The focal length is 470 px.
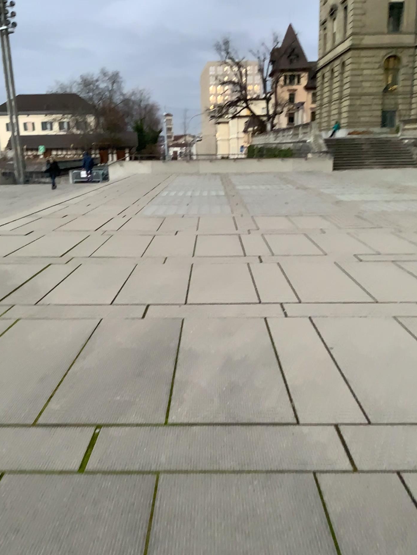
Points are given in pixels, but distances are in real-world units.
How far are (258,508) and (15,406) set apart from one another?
63.1 inches

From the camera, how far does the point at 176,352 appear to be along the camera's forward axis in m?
3.58

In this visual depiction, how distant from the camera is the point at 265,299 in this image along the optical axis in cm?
478

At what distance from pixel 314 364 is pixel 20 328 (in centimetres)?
246

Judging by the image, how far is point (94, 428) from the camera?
8.62 feet

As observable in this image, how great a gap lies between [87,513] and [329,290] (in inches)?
140

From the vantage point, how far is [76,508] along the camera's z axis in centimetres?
204

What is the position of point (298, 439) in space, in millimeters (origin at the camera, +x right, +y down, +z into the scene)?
(478, 860, 2518)

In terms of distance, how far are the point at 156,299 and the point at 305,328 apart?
5.05ft

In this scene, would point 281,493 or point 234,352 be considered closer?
point 281,493

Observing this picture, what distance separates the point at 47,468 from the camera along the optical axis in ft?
7.53

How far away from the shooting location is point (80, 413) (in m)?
2.78

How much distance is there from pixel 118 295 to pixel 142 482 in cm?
284

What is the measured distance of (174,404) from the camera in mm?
2880

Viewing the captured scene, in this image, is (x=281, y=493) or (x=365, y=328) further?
(x=365, y=328)

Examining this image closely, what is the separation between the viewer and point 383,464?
2317mm

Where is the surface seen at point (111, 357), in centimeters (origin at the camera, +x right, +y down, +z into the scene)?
(-71, 59, 350)

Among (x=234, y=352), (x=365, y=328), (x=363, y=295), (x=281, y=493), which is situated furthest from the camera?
(x=363, y=295)

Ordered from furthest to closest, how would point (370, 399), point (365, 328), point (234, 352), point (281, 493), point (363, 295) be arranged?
point (363, 295) → point (365, 328) → point (234, 352) → point (370, 399) → point (281, 493)

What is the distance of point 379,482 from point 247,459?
62 cm

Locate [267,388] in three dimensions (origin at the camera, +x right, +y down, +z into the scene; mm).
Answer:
(379, 715, 3046)

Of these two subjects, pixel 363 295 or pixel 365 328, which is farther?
pixel 363 295

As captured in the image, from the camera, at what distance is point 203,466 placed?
2.32 metres
